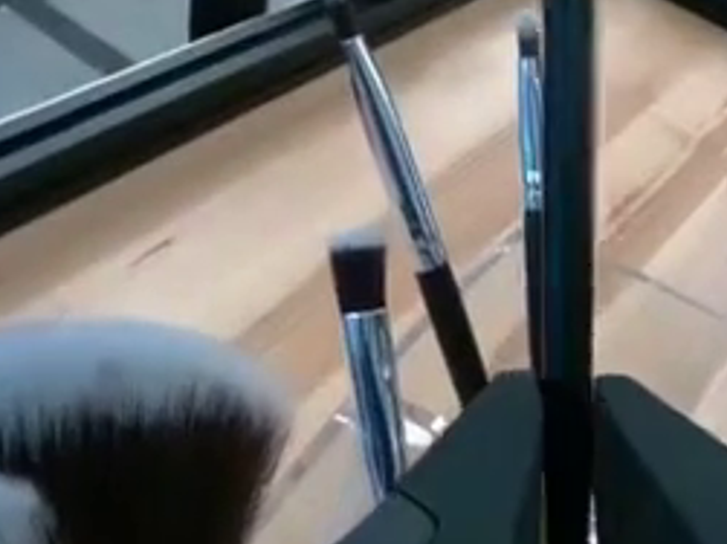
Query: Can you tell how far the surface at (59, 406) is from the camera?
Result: about 10 centimetres
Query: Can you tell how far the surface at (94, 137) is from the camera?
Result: about 29 centimetres
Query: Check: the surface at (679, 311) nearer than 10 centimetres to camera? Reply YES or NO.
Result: NO
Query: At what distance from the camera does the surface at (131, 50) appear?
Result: about 173 centimetres
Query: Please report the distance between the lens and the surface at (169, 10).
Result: about 184 centimetres
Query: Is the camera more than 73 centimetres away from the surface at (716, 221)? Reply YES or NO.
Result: NO
